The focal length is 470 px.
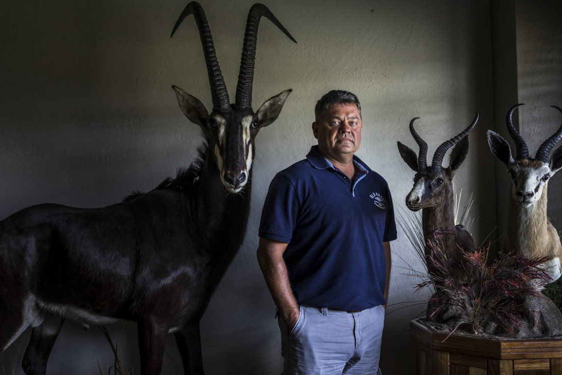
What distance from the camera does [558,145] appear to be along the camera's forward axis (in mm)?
2826

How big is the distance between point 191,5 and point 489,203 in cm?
232

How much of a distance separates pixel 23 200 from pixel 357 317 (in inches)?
93.6

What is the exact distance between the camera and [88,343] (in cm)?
310

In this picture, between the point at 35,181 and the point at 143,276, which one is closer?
the point at 143,276

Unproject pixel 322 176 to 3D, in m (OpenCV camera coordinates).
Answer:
(0.19, -0.05, 2.13)

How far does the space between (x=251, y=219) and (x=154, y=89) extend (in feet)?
3.64

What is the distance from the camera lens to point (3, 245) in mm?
2461

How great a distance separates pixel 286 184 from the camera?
2082 millimetres

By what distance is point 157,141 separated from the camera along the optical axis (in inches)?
126

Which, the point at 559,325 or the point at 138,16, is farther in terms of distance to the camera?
the point at 138,16

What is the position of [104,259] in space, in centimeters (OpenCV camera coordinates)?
(-91, 37, 243)

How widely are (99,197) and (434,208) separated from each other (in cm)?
215

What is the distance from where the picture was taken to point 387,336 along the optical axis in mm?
3187

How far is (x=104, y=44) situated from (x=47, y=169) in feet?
3.06

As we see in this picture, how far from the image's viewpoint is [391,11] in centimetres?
331

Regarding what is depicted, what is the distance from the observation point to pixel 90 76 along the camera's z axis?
3.19 m

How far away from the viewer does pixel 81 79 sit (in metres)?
3.19

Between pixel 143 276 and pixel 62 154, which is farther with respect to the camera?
pixel 62 154

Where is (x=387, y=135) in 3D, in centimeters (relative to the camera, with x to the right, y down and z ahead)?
(74, -36, 327)

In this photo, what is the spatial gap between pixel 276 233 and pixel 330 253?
0.25 metres
